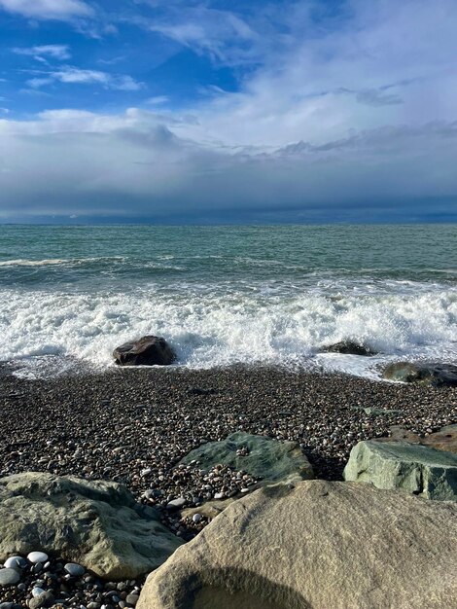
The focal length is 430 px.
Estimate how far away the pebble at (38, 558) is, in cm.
388.3
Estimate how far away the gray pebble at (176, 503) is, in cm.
562.5
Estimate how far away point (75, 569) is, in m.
3.850
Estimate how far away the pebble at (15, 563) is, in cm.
380.1
